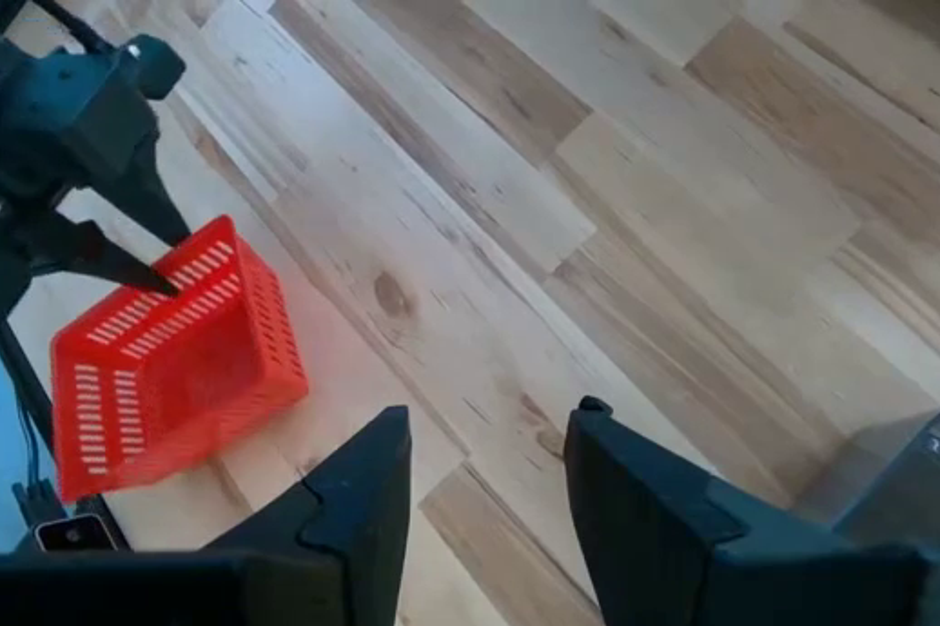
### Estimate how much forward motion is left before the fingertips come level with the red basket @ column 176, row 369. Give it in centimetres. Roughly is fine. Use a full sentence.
Along where the gripper points, the separation between its tips and the red basket @ column 176, row 369 is 26 centimetres.

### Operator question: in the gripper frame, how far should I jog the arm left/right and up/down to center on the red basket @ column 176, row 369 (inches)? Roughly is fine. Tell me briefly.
You'd move 7 inches left and 4 inches down.

